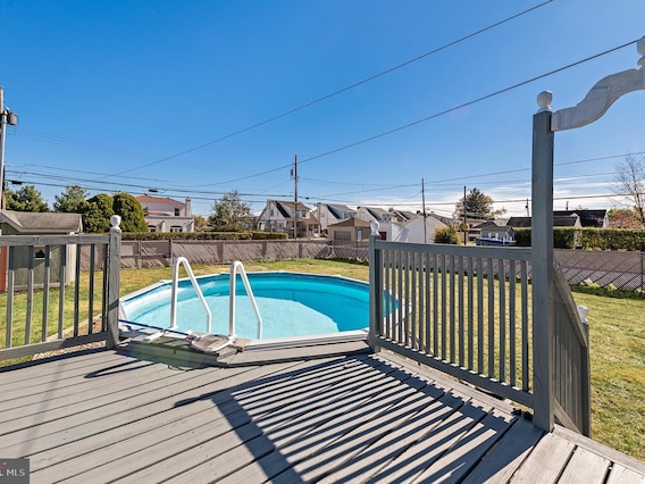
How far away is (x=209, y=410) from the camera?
182 cm

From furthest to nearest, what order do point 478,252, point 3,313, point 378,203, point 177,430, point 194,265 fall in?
point 378,203 > point 194,265 > point 3,313 > point 478,252 > point 177,430

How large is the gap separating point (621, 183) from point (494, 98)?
61.2 feet

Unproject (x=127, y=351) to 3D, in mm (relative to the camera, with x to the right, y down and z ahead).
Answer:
(-1816, 1020, 2710)

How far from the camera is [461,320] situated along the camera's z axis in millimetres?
2082

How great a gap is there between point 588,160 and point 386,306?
23354 millimetres

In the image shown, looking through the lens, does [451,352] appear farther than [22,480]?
Yes

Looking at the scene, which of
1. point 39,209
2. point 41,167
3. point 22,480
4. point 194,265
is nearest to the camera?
point 22,480

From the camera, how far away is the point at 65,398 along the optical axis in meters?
1.91

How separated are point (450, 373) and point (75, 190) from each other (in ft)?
116

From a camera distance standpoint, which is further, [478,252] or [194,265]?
[194,265]

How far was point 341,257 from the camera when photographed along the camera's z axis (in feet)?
55.3

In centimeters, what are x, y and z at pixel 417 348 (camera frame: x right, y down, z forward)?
(77, 87, 245)

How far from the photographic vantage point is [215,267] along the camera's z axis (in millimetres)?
12710

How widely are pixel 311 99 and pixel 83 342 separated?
1250 cm

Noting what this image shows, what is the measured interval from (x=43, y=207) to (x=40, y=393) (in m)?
32.5

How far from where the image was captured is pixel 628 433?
2125mm

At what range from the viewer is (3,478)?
1.26 metres

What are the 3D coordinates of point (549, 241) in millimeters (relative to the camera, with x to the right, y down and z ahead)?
(1234, -3, 1654)

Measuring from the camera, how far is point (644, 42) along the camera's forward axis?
4.66 feet

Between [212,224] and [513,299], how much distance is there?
2863 centimetres

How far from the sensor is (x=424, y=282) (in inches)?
95.2

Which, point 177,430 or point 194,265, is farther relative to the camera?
point 194,265
